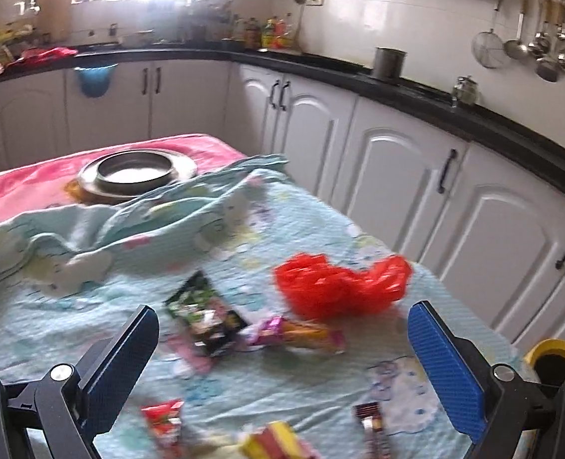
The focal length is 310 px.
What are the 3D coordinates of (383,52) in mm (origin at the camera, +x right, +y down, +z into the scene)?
(416, -726, 1060)

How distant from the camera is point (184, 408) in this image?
18.8 cm

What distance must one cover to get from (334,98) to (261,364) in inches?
37.35

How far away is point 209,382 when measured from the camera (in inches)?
8.41

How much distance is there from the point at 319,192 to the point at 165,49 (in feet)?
3.267

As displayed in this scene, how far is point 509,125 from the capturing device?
0.930 meters

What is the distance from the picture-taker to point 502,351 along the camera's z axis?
27.8 centimetres

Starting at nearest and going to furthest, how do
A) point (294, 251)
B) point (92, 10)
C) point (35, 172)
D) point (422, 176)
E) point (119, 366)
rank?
point (119, 366), point (294, 251), point (35, 172), point (422, 176), point (92, 10)

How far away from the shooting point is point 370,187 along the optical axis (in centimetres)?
95.6

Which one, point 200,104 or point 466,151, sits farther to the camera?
point 200,104

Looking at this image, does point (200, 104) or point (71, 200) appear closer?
point (71, 200)

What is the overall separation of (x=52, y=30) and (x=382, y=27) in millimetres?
1821

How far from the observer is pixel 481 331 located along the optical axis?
0.304m

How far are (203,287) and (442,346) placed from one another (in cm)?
22.7

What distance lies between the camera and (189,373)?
0.216 meters

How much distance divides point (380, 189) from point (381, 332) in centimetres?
70.8

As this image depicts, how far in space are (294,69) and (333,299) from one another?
1050mm

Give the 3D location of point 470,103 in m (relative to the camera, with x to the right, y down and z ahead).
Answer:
(0.738, -0.489, 0.967)

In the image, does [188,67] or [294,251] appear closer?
[294,251]

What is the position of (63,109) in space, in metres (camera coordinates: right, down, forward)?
(-0.955, -0.519, 1.010)

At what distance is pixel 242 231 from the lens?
1.262 ft

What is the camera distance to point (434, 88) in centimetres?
114.6

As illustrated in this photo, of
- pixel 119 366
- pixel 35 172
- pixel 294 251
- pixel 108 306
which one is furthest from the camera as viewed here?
pixel 35 172
